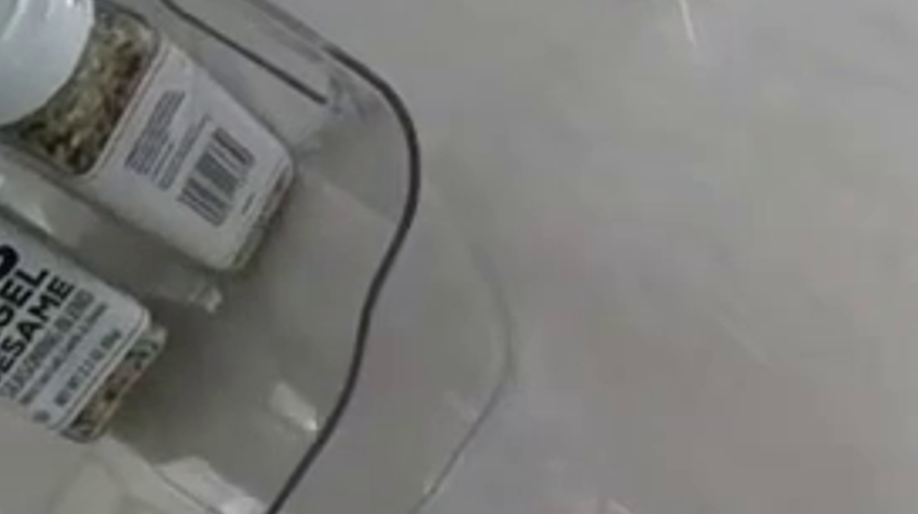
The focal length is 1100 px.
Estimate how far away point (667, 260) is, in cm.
31.2
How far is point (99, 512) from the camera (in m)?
0.328
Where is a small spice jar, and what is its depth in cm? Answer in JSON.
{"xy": [21, 52], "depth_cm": 23.4}
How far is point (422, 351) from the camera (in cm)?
32.0
